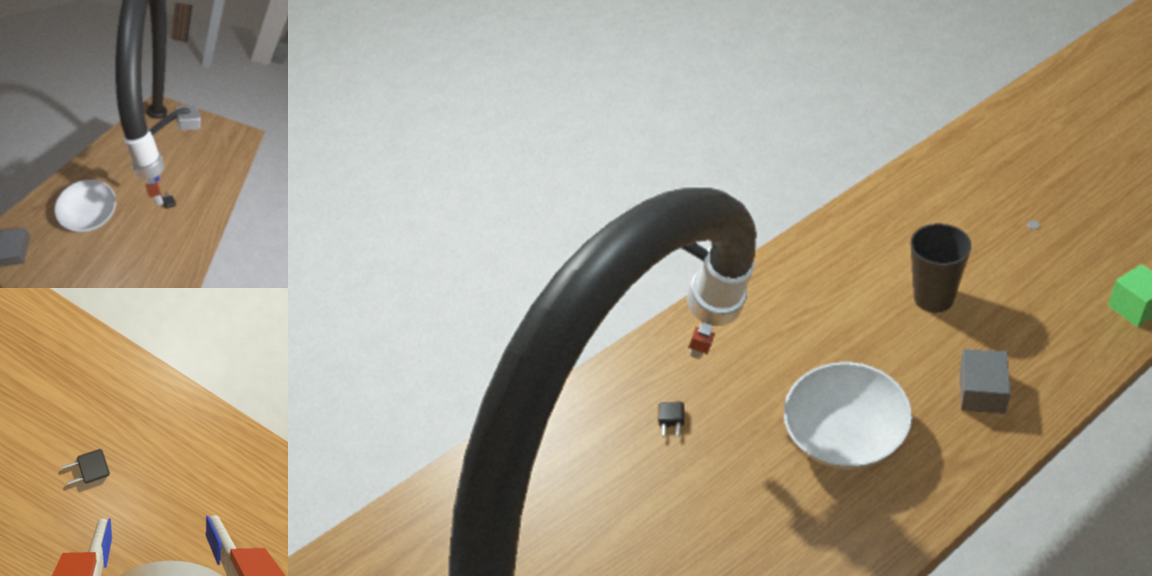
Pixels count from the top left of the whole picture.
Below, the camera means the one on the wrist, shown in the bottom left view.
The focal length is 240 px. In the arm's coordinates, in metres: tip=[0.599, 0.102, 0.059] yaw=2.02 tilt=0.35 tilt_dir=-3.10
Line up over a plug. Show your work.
Plug: pixel (90, 466)
Going straight down, the gripper lands at: (137, 497)
Error right in the image ≈ -0.055 m
Error up in the image ≈ 0.040 m
Image right, in the arm's axes = (cos(yaw), sin(yaw)) = (cos(2.02), sin(2.02)) = (-0.434, 0.901)
Image up, in the arm's axes = (-sin(yaw), cos(yaw)) = (-0.901, -0.434)
Move = error right × image right + error up × image up = -0.055 × (-0.434, 0.901) + 0.040 × (-0.901, -0.434) = (-0.012, -0.067) m
Target = tip + move = (0.599, 0.102) + (-0.012, -0.067) = (0.587, 0.035) m
Length of the move = √((-0.012)² + (-0.067)²) = 0.068 m
Lined up before moving (within 0.02 m)? 0.068 ≥ 0.02, so no
